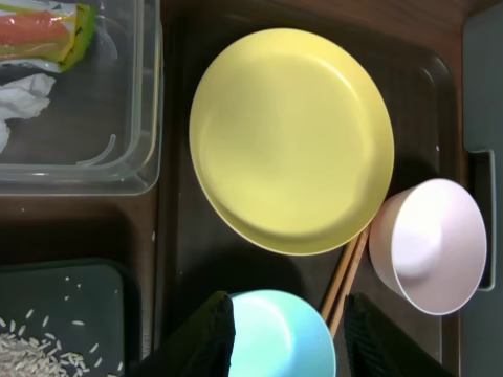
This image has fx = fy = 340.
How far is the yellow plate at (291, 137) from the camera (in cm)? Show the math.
Real size ≈ 18.1 cm
Edge pixels: (291, 29), (291, 253)
Apparent size = 253 - 29 = 224 px
Depth = focal length * real size / apparent size = 340 * 18.1 / 224 = 27.5 cm
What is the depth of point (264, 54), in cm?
27.4
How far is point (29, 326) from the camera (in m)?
0.209
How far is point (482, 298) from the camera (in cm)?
35.3
